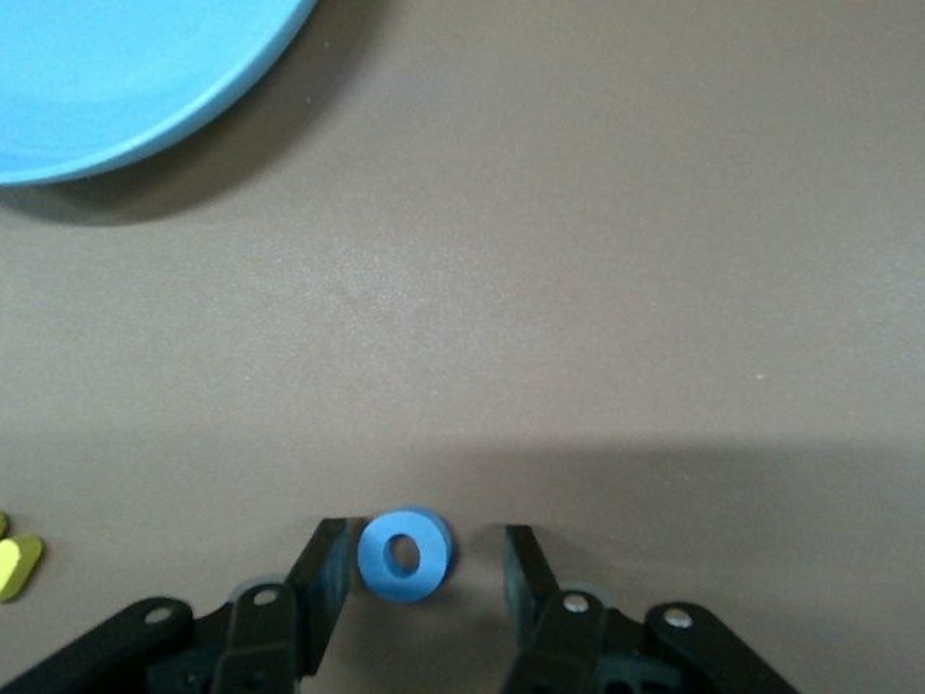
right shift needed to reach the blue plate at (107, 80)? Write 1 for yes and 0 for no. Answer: 0
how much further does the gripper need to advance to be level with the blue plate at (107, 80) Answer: About 0.032 m.
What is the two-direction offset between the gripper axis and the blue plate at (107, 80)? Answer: Left by 0.104 m, then up by 0.144 m.
